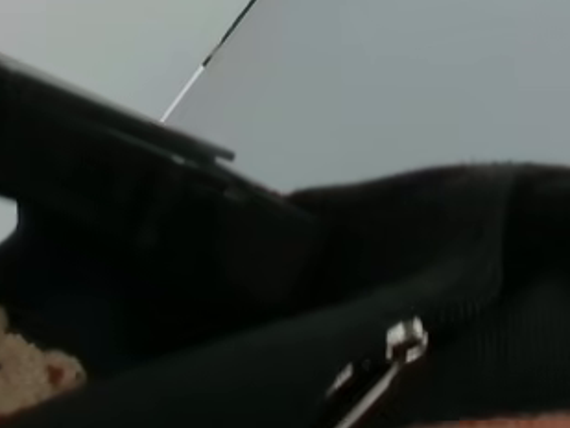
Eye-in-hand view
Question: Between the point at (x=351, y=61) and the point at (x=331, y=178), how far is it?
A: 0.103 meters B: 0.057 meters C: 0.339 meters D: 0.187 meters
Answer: A: 0.103 meters

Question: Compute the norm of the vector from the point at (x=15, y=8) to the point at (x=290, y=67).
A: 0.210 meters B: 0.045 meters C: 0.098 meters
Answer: A: 0.210 meters

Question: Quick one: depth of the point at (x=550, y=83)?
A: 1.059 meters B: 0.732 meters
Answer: B: 0.732 meters

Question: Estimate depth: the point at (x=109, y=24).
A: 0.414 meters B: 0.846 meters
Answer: B: 0.846 meters

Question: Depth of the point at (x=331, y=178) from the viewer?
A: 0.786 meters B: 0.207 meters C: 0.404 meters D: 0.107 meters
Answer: A: 0.786 meters

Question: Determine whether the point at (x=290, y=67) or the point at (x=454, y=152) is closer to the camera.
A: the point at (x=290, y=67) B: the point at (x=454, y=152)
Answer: B: the point at (x=454, y=152)

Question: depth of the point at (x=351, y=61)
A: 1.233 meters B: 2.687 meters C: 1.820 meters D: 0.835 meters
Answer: D: 0.835 meters

